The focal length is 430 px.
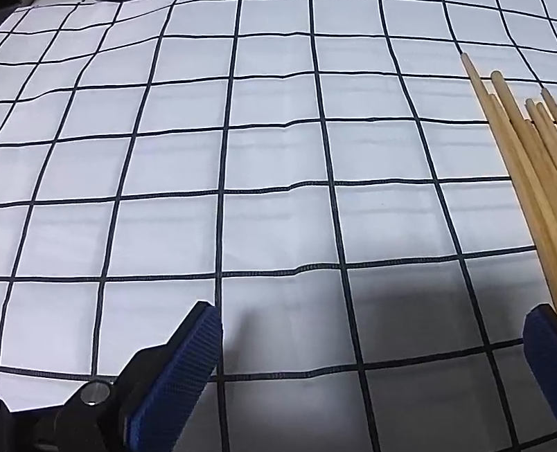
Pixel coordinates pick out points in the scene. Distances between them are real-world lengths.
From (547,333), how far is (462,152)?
0.384ft

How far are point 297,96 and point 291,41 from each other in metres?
0.05

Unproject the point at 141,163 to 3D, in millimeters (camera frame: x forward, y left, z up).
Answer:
(187, 64, 27)

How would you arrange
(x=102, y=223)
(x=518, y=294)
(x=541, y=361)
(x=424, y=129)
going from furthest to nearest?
(x=424, y=129), (x=102, y=223), (x=518, y=294), (x=541, y=361)

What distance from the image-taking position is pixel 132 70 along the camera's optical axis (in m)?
0.22

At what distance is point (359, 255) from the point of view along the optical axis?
15.6cm

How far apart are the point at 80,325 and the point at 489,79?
243mm

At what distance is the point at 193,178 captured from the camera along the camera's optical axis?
0.591ft

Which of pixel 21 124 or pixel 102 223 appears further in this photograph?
pixel 21 124

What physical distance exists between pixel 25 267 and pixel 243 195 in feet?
0.33

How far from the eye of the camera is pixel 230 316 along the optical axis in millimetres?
144

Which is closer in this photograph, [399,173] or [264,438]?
[264,438]

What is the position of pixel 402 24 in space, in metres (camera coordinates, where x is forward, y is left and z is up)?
(0.241, -0.075, 0.129)

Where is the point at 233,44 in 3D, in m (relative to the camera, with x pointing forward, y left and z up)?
(0.232, 0.030, 0.104)

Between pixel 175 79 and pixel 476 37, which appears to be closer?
pixel 175 79

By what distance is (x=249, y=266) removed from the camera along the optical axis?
155mm

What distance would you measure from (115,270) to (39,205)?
0.185 feet

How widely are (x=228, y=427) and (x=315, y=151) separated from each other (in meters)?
0.12

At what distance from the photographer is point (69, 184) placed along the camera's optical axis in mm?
181

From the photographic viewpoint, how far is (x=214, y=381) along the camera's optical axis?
13.1 centimetres

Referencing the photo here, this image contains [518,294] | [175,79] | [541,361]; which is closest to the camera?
[541,361]

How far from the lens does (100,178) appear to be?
182 millimetres

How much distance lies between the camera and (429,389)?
0.411 feet
